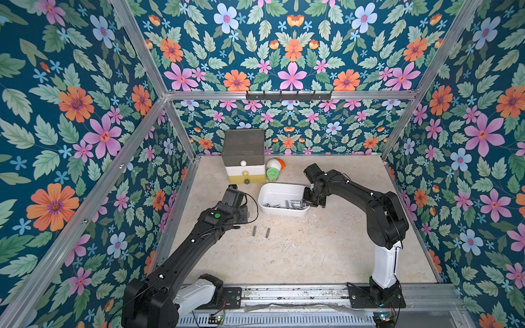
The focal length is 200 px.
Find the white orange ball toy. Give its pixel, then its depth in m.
(276, 163), 1.109 m
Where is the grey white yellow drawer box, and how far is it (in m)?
(243, 154), 0.942 m
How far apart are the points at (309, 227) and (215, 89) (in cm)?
78.6
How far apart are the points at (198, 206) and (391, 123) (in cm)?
111.8
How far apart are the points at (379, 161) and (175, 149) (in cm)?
118.2
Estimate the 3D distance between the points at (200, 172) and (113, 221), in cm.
50.3
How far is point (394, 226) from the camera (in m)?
0.535
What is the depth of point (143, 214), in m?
0.846
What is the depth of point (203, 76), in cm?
89.4
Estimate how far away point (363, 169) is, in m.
1.173
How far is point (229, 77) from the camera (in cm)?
90.0
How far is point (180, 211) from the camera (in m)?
1.005
